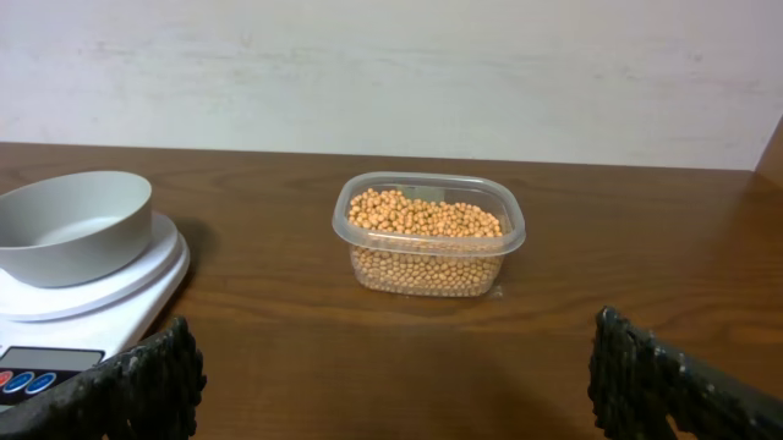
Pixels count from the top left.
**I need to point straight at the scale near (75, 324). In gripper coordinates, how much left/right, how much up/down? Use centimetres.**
left by 23.0, down by 11.9

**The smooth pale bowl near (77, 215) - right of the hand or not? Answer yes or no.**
no

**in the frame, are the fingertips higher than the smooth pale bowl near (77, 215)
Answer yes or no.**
no

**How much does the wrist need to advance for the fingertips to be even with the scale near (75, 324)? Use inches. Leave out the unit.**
6.1

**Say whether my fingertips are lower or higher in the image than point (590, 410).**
higher

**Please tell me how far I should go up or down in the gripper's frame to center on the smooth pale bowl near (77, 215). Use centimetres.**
down by 7.3

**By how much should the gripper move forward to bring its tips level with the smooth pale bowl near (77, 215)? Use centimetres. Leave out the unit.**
24.6

